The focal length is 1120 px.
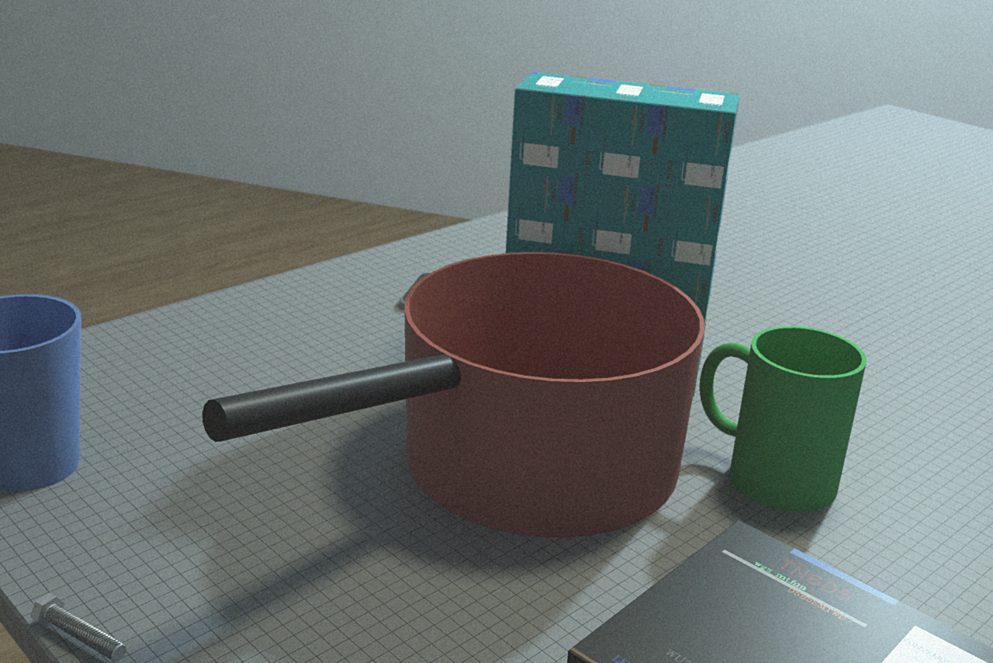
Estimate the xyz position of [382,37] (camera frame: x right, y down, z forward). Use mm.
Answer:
(-330, -852, 3241)

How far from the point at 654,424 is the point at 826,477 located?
0.443ft

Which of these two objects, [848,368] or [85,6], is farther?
[85,6]

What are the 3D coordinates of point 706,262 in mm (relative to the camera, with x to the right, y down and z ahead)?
(157, -52, 835)

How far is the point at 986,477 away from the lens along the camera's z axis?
800 mm

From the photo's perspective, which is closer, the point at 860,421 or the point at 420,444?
the point at 420,444

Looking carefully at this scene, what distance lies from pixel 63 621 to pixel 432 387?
0.239 metres

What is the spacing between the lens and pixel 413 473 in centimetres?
76.1

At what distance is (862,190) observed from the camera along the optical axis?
137.3cm

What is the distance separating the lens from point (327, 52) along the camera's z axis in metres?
3.314

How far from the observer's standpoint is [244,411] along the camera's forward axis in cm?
56.3

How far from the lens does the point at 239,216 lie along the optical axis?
10.897 ft

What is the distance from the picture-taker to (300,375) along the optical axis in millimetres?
885

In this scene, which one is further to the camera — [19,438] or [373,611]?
[19,438]

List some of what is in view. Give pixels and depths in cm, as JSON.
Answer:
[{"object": "bolt", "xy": [75, 626], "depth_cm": 60.1}, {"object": "pot", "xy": [517, 422], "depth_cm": 67.5}]

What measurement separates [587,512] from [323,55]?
2.837m

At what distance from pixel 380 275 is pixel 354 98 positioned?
2.389 m

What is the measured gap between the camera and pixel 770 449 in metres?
0.737
